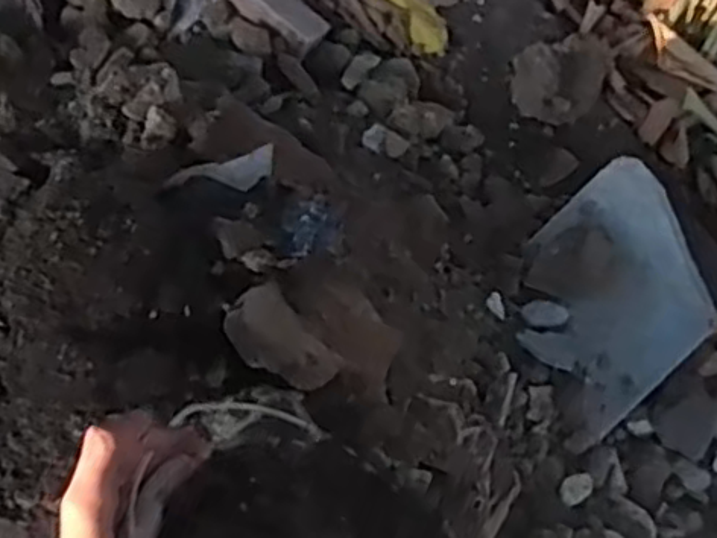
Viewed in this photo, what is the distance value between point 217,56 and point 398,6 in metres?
0.242

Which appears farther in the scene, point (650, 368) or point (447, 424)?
point (650, 368)

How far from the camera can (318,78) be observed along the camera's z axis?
3.401 ft

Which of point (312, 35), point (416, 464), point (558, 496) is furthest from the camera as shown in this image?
point (312, 35)

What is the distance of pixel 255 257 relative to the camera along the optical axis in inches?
30.12

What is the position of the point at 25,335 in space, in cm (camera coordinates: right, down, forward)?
(-24.2, 4.8, 65.9)

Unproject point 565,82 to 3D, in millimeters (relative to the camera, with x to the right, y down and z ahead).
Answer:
(243, -218, 1054)

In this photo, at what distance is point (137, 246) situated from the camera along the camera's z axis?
69.0 centimetres

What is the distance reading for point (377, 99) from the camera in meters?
1.014

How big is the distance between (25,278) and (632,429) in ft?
2.014

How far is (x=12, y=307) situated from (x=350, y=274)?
30.4cm

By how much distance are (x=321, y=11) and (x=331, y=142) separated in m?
0.207

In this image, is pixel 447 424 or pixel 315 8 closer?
pixel 447 424

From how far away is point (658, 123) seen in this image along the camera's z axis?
1080 millimetres

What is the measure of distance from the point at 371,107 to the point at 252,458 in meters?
0.523

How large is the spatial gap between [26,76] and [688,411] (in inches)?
28.87

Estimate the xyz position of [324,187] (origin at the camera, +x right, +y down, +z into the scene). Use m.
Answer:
(-0.033, -0.079, 0.877)

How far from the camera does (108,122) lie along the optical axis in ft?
2.687

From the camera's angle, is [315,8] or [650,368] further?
[315,8]

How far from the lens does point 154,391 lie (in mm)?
703

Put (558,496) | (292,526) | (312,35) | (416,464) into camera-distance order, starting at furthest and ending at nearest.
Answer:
(312,35), (558,496), (416,464), (292,526)

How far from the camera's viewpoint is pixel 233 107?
867 millimetres

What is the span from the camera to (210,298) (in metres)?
0.739
